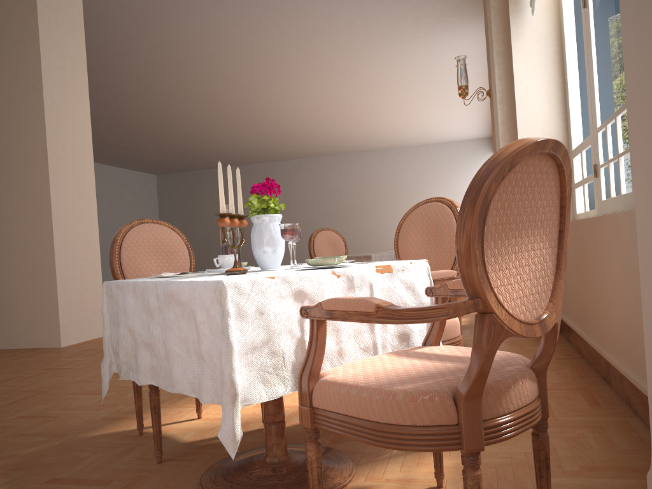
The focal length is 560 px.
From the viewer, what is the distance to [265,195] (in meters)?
1.77

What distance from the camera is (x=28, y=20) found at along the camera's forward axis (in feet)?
17.2

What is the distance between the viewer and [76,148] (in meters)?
5.62

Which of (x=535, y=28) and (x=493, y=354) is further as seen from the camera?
(x=535, y=28)

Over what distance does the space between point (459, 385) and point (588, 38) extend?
2887mm

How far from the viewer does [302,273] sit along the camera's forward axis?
4.85 ft

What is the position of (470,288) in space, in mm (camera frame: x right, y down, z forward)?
(278, 71, 1090)

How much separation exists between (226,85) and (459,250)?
10.5 meters

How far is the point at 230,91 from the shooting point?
1120 cm

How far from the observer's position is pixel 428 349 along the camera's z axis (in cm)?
159

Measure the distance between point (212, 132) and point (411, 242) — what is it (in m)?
13.1

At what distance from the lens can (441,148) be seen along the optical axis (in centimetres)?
1864

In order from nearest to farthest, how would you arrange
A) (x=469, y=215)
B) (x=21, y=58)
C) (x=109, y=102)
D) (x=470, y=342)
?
(x=469, y=215), (x=470, y=342), (x=21, y=58), (x=109, y=102)

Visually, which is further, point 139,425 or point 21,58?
point 21,58

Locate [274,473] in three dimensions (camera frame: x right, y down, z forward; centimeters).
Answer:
(-16, 69, 176)

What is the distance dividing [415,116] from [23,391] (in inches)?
496

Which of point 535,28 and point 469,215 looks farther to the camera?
point 535,28

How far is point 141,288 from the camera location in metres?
1.67

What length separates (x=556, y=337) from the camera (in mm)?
1280

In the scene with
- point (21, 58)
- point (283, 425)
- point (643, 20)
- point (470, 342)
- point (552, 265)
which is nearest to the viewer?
point (643, 20)

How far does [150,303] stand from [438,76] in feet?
34.7

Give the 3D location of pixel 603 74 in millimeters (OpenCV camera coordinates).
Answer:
(1488, -951, 3031)

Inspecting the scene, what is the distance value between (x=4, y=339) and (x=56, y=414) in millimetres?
3071
